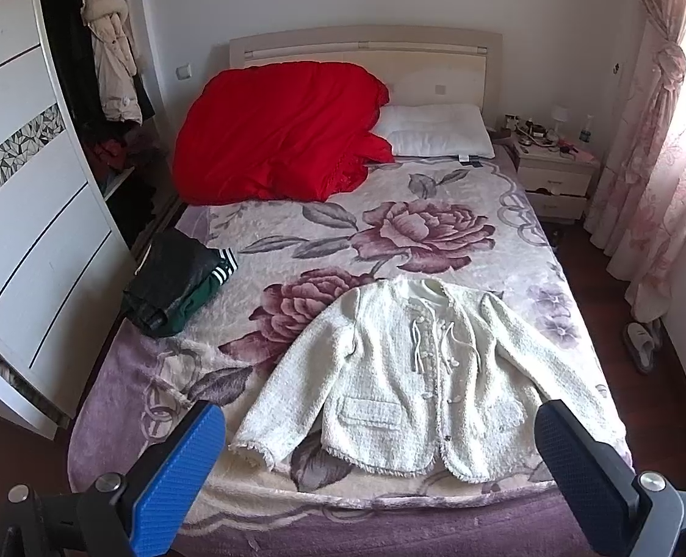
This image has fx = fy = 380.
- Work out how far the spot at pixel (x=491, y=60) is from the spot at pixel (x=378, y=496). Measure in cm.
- about 200 centimetres
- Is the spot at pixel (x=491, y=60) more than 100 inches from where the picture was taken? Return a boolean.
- false
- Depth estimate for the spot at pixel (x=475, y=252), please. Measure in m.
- about 1.17 metres
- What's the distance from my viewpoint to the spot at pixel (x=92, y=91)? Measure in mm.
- about 1389 millimetres
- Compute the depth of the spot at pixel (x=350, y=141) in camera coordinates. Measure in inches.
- about 57 inches
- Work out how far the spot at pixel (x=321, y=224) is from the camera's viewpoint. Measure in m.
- about 1.27 metres
